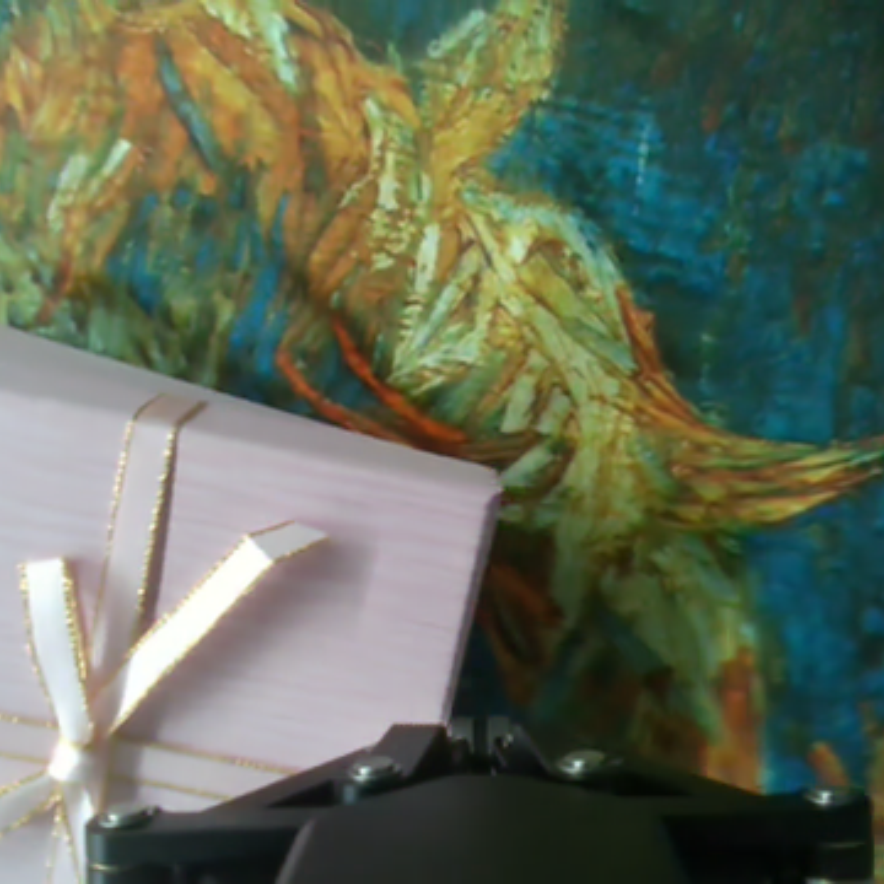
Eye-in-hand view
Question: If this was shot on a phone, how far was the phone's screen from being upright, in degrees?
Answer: 70

